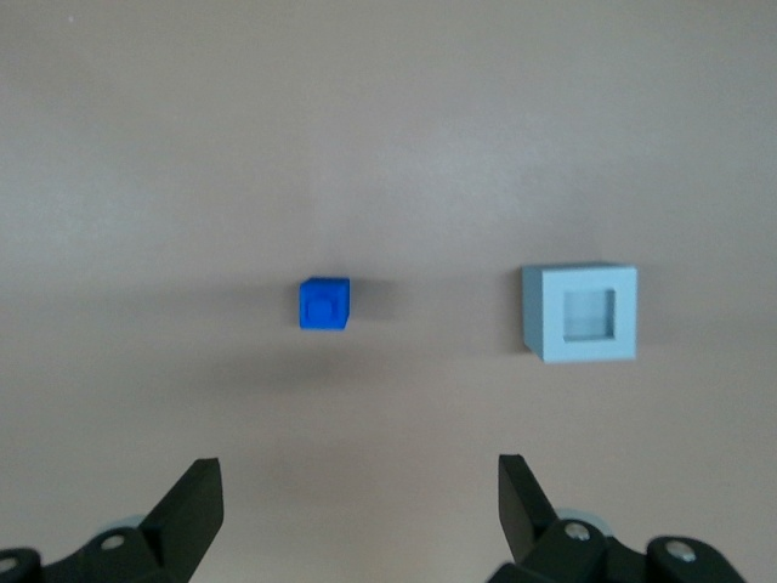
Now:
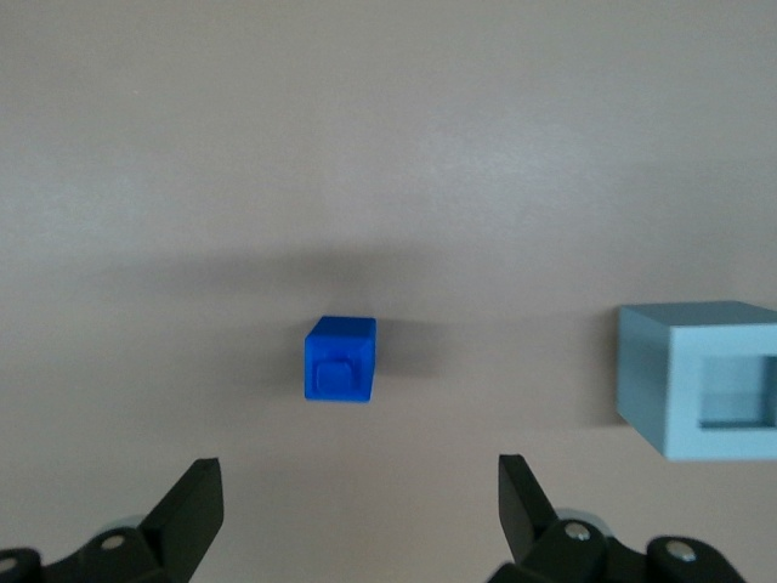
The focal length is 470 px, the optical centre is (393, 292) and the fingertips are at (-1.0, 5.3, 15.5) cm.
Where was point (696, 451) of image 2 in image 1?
[562, 355]
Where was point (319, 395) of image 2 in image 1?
[310, 325]
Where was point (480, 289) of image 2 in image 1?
[423, 256]
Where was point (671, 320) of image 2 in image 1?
[545, 267]
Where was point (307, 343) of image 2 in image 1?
[301, 288]
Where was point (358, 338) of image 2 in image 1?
[337, 285]
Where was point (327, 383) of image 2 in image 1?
[315, 315]
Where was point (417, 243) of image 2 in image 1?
[377, 223]
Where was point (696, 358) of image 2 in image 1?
[559, 293]
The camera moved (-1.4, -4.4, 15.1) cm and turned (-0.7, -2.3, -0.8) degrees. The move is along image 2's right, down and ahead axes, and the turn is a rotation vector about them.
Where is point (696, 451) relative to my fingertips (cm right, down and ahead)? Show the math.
In image 1: (562, 355)
Lens distortion: small
With the camera's turn undone = (562, 355) rotated by (0.7, 2.3, 0.8) degrees = (582, 353)
Parallax in x = 582 - 696 = -114 px
Pixels from centre = 582 - 393 = 189 px
Depth = (focal length * move right - pixels from centre * move ahead) / parallax = (470 * (-1.4) - 189 * 15.1) / (-114) = (-658 - 2853.9) / (-114) = -3511.9 / (-114) = 30.8 cm
Right of the camera ≈ 20.1 cm
Down from the camera ≈ 10.6 cm
Offset = (right, down, depth) - fingertips = (20.1, 10.6, 30.8) - (-1.0, 5.3, 15.5) = (21.1, 5.3, 15.3) cm
Is that point where the fingertips would close? no
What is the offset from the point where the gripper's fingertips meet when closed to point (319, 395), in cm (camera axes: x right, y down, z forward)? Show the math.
In image 1: (310, 325)
Lens distortion: small
With the camera's turn undone = (310, 325) rotated by (0.7, 2.3, 0.8) degrees = (329, 318)
Parallax in y = 318 - 395 = -77 px
Pixels from centre = 318 - 292 = 26 px
Depth = (focal length * move down - pixels from centre * move ahead) / parallax = (470 * (-4.4) - 26 * 15.1) / (-77) = (-2068 - 392.6) / (-77) = -2460.6 / (-77) = 32.0 cm
Right of the camera = (x - centre x) * depth / focal length = (319 - 393) * 32.0 / 470 = -5.0 cm
Down from the camera = (y - centre y) * depth / focal length = (395 - 292) * 32.0 / 470 = 7.0 cm
Offset = (right, down, depth) - fingertips = (-5.0, 7.0, 32.0) - (-1.0, 5.3, 15.5) = (-4.0, 1.7, 16.5) cm
Is that point where the fingertips would close? no
